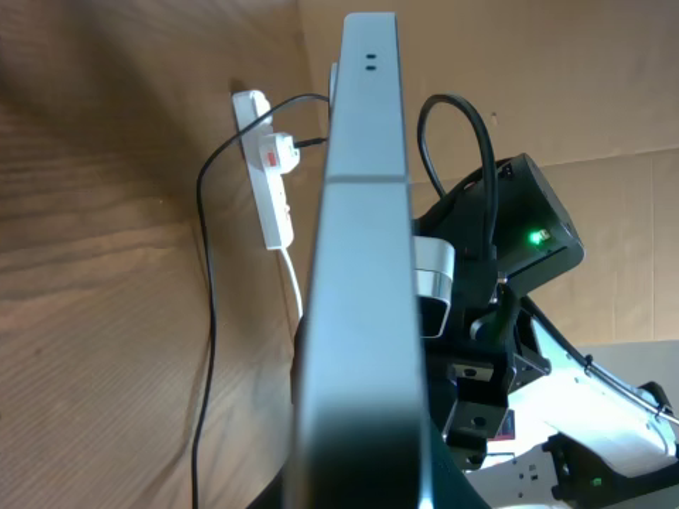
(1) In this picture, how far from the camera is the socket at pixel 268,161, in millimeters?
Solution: about 584 millimeters
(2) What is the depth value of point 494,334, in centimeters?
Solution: about 24.7 centimeters
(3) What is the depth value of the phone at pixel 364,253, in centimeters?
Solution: about 7.8 centimeters
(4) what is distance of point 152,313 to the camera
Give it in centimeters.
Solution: about 38.4 centimeters
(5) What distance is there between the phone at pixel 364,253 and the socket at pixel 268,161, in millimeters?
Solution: about 527 millimeters
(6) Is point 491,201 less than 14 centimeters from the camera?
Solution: no
